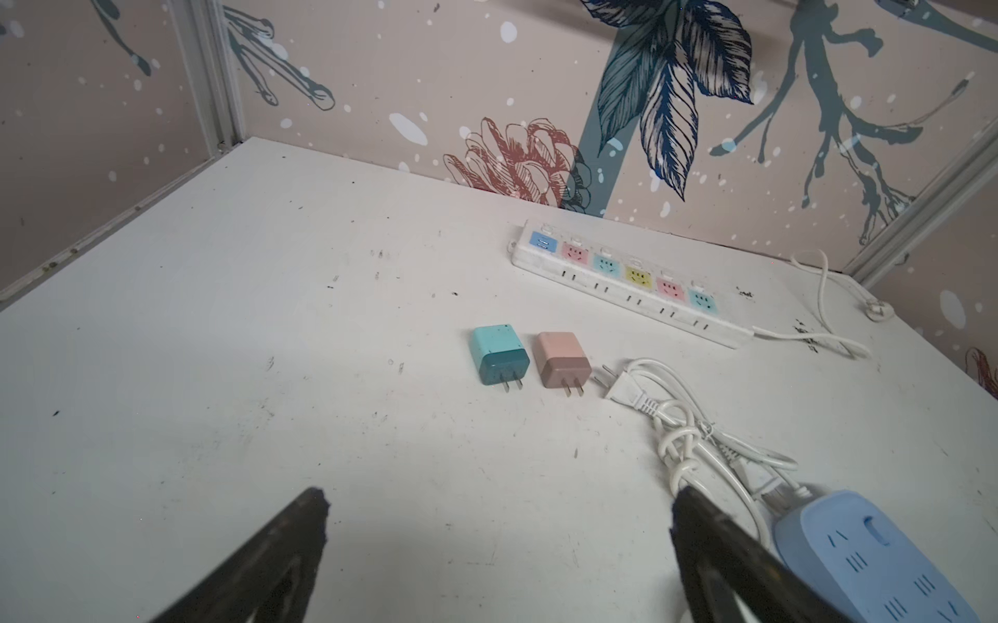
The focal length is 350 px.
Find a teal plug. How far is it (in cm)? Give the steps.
Pixel: (500, 357)
Endpoints: (476, 366), (524, 349)
Span in pixels = √((524 - 476)² + (366 - 349)²) = 51 px
True span ≈ 4.4 cm
Depth = focal length × true span / span in pixels = 350 × 4.4 / 51 = 30.2 cm
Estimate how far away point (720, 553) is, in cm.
7.4
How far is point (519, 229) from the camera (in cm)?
51.9
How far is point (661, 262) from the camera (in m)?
0.552
